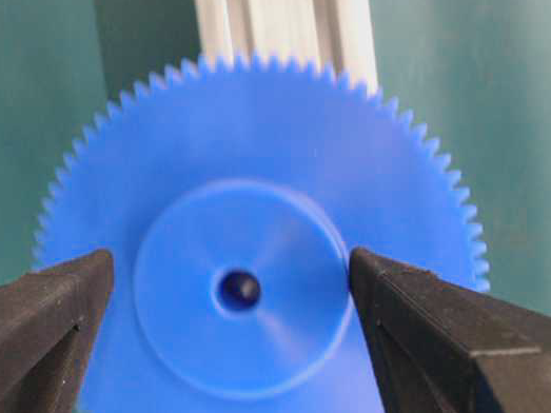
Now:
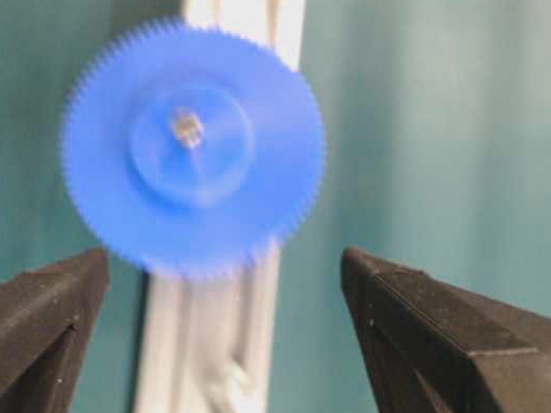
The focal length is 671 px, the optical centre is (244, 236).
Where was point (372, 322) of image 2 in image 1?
on the gripper
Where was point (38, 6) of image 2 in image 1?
out of view
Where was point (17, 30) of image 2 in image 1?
out of view
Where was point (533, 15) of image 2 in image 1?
out of view
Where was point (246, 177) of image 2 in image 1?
hidden
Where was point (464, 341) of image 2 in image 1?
on the gripper
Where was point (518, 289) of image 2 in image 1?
out of view
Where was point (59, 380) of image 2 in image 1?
on the gripper
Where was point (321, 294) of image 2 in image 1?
hidden
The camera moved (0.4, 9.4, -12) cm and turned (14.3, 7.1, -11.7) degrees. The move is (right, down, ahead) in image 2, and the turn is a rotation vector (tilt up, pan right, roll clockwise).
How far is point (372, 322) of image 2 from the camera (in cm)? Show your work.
Same point in image 1: it moves with the camera, so can't triangulate
Depth by eye ≈ 14.2 cm
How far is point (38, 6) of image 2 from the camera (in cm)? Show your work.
Same point in image 1: out of view, so can't triangulate
Depth by eye ≈ 35.0 cm
